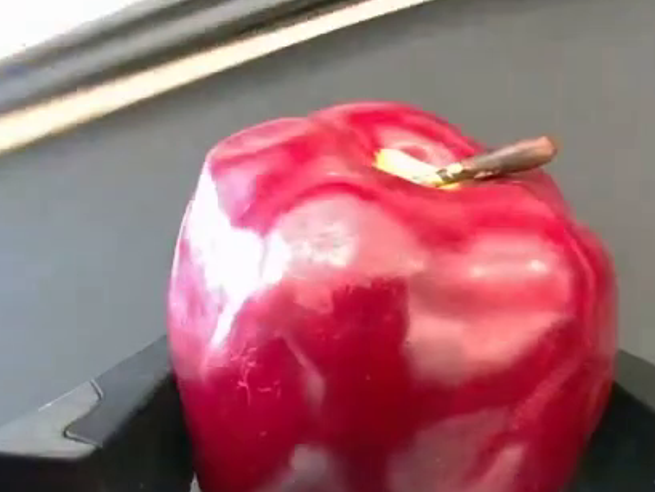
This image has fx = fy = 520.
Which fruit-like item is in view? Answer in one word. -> Apple
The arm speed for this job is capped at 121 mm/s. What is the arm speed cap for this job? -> 121 mm/s
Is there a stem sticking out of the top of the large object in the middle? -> Yes, a stem sticks out of its top.
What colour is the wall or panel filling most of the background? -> The background is grey.
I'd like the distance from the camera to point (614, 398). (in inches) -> around 2.9 inches
